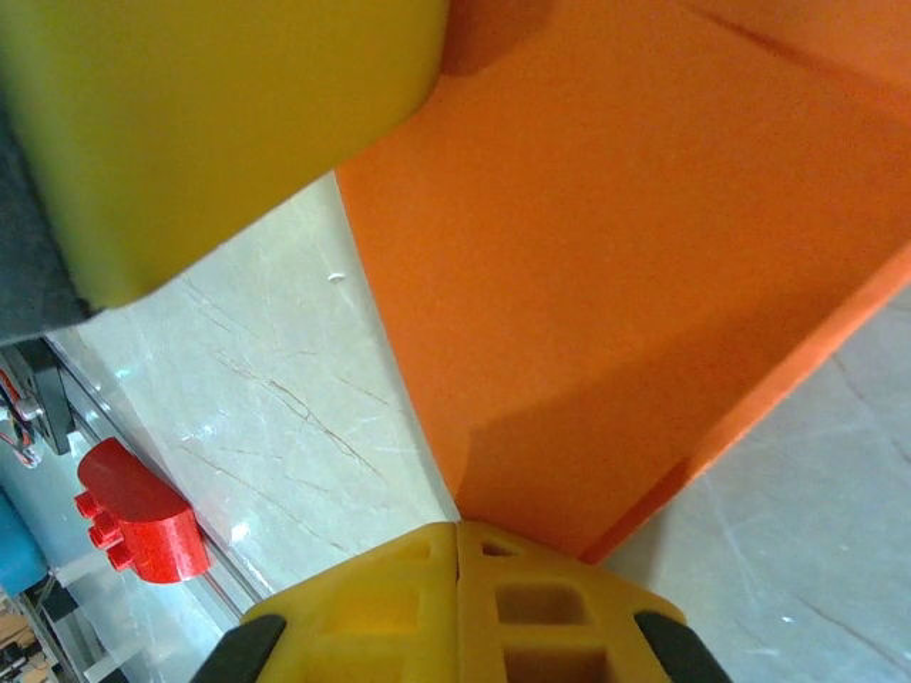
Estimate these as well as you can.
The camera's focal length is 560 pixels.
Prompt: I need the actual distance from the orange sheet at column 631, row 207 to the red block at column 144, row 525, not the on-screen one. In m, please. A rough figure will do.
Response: 0.20

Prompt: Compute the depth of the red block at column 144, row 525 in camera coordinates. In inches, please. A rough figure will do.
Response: 7

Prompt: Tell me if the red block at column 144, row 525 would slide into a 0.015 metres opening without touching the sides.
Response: no

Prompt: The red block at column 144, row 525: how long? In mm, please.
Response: 60

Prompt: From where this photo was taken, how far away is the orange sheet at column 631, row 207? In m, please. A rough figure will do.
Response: 0.05

